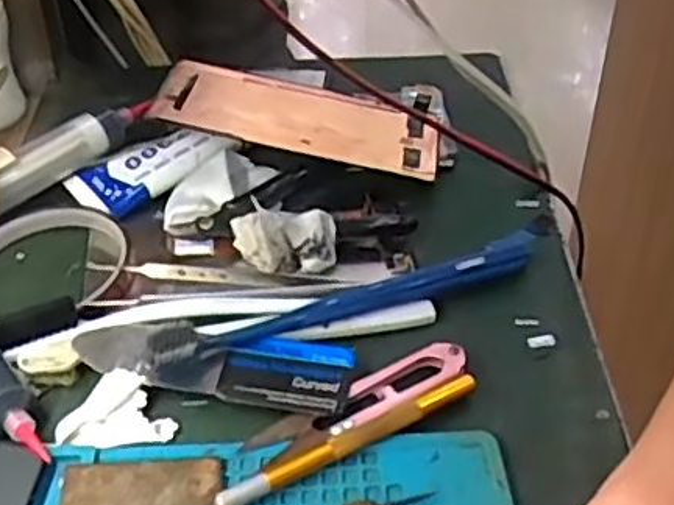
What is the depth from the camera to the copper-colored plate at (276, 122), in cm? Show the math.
Edges: (159, 89), (440, 152)
True span across the line of sight ≈ 16.6 cm
Apparent span = √((440 − 159)² + (152 − 89)²) = 288 px
Focal length ≈ 870 px
Distance from the camera = focal length × true span ÷ apparent span = 870 × 16.6 ÷ 288 = 50.1 cm
